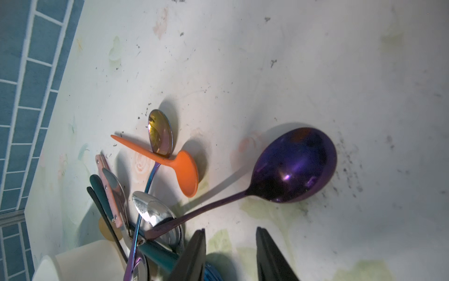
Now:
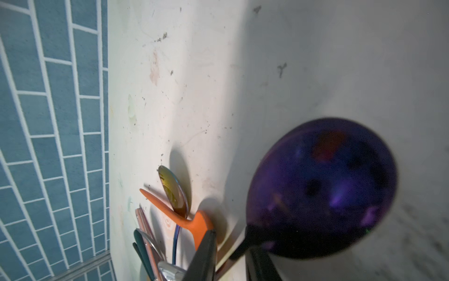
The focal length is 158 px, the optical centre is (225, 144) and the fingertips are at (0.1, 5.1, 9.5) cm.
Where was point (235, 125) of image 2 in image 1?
[232, 91]
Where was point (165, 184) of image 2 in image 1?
[156, 126]
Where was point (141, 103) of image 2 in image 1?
[133, 50]
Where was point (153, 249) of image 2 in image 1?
[116, 192]
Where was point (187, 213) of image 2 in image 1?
[170, 154]
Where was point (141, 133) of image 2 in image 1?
[125, 79]
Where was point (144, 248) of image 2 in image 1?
[102, 191]
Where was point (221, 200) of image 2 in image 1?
[206, 145]
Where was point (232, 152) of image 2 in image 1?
[225, 109]
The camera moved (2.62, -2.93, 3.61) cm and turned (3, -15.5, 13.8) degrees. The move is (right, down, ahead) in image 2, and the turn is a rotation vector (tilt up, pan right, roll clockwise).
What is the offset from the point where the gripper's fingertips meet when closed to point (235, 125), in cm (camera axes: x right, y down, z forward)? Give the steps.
Same point in image 1: (232, 91)
Lens distortion: small, but non-square pixels can throw off triangulation
Depth by eye ≈ 9.6 cm
Right of the camera = (x - centre x) × depth / focal length = (235 - 225) × 9.6 / 158 = 0.6 cm
Down from the camera = (y - centre y) × depth / focal length = (125 - 144) × 9.6 / 158 = -1.2 cm
Offset = (right, down, depth) - fingertips = (0.6, -1.2, 9.6) - (0.1, 5.1, 9.5) = (0.5, -6.3, 0.1) cm
Would closing now pinch that exact spot? no
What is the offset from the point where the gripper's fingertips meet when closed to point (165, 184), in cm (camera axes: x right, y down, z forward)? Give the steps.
Same point in image 1: (156, 126)
Lens distortion: small, but non-square pixels can throw off triangulation
Depth by eye ≈ 13.9 cm
Right of the camera ≈ -5.3 cm
Down from the camera ≈ 3.3 cm
Offset = (right, down, depth) - fingertips = (-5.3, 3.3, 13.9) - (0.1, 5.1, 9.5) = (-5.4, -1.8, 4.4) cm
Would closing now pinch that exact spot? no
